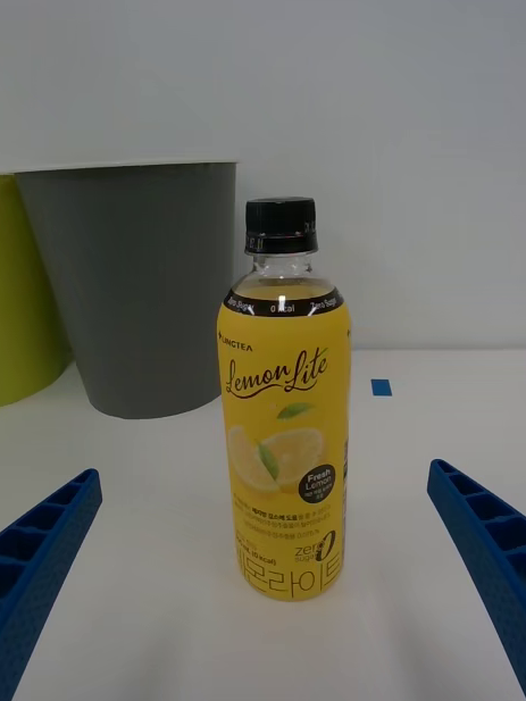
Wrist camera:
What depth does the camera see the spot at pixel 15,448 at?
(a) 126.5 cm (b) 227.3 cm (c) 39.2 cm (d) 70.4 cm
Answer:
(c) 39.2 cm
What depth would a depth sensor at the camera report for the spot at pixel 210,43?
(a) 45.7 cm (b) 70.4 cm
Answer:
(a) 45.7 cm
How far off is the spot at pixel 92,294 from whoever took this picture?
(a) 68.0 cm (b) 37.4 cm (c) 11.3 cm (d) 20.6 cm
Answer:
(b) 37.4 cm
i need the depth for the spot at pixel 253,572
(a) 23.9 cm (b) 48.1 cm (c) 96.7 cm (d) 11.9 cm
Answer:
(a) 23.9 cm
